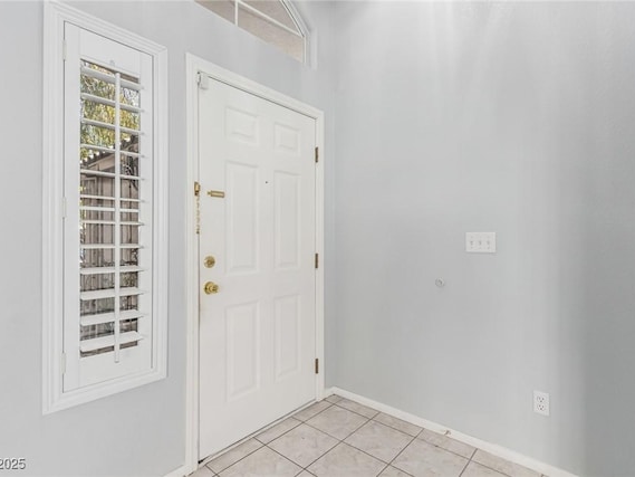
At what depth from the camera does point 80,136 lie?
138 cm

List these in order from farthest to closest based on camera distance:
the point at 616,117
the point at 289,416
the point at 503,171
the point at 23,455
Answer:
1. the point at 289,416
2. the point at 503,171
3. the point at 616,117
4. the point at 23,455

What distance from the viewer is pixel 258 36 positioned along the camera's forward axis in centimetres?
216

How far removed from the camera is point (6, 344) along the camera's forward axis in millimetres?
1235

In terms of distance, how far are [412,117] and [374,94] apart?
1.16 ft

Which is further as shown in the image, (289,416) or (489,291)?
(289,416)

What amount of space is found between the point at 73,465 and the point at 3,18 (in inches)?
64.9

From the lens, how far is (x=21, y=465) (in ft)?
4.16

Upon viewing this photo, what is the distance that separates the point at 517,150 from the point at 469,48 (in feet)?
2.12

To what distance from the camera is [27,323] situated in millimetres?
1277

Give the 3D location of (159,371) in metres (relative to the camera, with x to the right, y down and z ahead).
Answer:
(-0.72, 0.61, 1.62)

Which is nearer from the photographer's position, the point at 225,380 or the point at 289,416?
the point at 225,380

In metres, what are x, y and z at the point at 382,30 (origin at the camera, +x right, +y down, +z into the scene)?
(0.43, -1.37, 2.34)

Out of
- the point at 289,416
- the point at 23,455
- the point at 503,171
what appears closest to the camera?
the point at 23,455

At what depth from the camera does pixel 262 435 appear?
2.08 meters

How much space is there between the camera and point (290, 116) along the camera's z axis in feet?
7.50

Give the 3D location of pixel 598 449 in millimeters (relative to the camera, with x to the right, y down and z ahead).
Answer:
(1283, 962, 1608)

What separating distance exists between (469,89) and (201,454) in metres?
2.40

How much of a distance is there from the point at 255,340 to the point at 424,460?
111 centimetres

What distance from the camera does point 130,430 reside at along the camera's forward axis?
1.54 meters

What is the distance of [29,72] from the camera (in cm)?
127

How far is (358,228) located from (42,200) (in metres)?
1.75

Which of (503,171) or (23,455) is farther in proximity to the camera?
(503,171)
